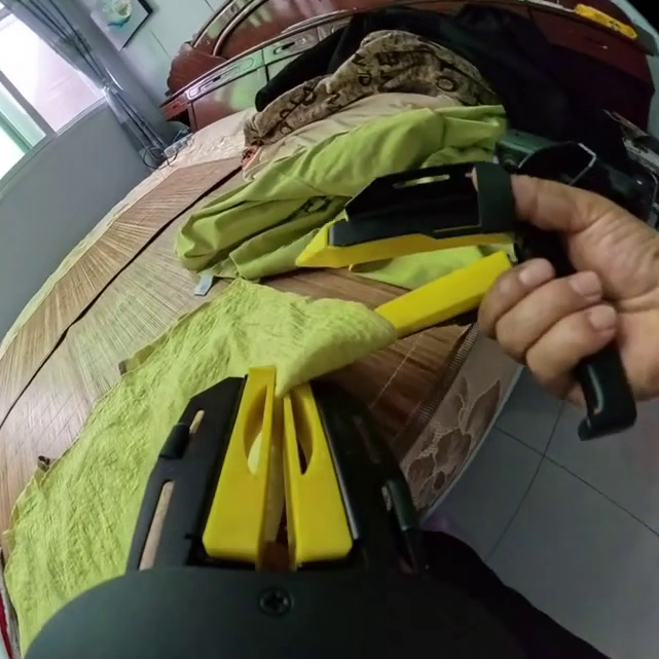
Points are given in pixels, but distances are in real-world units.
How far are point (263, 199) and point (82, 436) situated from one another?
18.21 inches

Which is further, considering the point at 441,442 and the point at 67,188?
the point at 67,188

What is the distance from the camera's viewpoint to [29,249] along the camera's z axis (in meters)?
1.371

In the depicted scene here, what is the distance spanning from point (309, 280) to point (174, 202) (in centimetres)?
77.8

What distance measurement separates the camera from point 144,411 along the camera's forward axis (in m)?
0.313

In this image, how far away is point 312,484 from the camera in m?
0.071

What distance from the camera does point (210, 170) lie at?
0.956 m

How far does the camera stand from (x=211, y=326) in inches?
14.60

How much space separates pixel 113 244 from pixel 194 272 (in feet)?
2.238

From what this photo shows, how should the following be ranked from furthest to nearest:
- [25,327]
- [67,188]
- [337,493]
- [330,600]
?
[67,188], [25,327], [337,493], [330,600]

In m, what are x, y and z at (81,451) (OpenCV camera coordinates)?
(-0.364, 0.172, 0.298)

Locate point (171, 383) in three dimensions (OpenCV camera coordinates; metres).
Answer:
(-0.198, 0.065, 0.324)

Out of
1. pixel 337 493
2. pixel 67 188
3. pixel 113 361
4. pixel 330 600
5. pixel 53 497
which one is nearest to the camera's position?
pixel 330 600

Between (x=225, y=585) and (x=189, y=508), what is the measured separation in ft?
0.079

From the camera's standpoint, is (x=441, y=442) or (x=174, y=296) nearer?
(x=441, y=442)

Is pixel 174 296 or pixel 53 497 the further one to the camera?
pixel 174 296

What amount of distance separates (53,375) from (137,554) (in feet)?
2.505

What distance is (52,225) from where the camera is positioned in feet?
4.880

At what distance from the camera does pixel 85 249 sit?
3.494 ft

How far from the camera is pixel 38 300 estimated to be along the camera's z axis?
972 millimetres

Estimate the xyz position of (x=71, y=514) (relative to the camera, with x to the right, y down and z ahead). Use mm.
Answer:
(-347, 245, 234)

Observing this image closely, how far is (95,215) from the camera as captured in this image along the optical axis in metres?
1.743

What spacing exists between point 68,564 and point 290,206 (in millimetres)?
598
